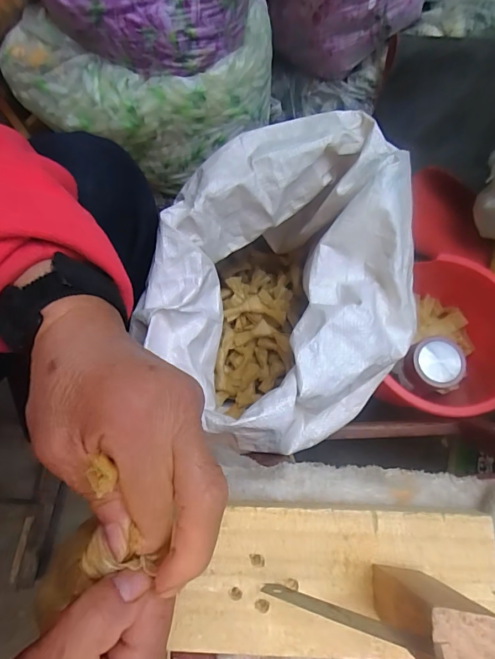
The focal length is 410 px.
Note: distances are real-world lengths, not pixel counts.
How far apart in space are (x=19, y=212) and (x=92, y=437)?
0.127m

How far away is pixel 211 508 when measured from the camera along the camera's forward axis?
16.6cm

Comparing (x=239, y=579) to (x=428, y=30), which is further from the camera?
(x=428, y=30)

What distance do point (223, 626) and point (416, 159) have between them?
2.786 ft

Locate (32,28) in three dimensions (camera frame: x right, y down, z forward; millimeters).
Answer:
(-313, -436, 564)

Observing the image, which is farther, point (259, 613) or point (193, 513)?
point (259, 613)

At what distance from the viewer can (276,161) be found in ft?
1.329

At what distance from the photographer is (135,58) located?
21.93 inches

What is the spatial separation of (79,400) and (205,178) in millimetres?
291

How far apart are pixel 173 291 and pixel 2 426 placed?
1.281 feet

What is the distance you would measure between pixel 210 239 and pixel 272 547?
287mm

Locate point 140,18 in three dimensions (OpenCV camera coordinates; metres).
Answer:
(-0.140, -0.406, 0.513)

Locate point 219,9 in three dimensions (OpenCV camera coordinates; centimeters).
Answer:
(-3.9, -43.1, 53.2)

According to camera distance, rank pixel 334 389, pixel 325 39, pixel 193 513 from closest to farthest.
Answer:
pixel 193 513, pixel 334 389, pixel 325 39

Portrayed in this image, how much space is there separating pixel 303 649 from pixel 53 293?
0.227 m

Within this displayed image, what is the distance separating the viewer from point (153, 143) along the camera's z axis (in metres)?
0.646

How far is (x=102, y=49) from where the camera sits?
563mm

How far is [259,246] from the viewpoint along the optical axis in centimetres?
62.5

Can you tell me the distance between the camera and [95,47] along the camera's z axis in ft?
1.850

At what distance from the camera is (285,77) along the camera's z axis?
829 mm

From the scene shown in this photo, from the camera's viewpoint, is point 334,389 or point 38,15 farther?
point 38,15

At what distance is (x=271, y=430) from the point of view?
360mm

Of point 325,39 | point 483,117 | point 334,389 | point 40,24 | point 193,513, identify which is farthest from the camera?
point 483,117
